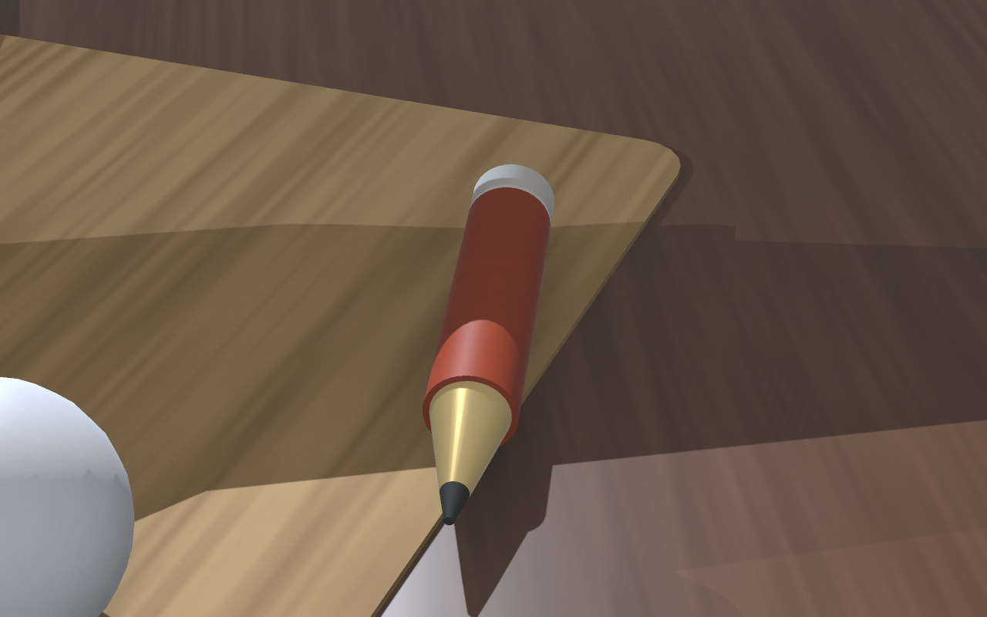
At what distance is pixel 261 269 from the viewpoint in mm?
360

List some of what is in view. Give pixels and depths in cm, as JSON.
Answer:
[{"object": "marker", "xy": [487, 328], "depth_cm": 31.1}]

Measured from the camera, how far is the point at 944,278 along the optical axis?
0.346 m

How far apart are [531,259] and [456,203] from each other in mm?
46

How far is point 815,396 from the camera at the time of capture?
1.046ft

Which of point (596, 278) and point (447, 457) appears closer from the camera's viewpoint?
point (447, 457)

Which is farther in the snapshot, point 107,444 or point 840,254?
point 840,254

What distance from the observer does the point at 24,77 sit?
436 millimetres

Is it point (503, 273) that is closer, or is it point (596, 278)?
point (503, 273)

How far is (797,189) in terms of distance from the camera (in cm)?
37.6

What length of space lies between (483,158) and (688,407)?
0.095 m

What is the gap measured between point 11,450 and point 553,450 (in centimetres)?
9.6

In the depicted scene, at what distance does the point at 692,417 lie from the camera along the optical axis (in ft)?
1.036

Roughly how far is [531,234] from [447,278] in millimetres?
23

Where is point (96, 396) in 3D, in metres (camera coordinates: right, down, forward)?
(-0.071, 0.016, 0.329)

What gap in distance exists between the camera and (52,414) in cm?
26.1

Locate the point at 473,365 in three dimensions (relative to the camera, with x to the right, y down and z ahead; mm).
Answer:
(-3, 9, 303)

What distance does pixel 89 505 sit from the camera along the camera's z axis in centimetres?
25.7
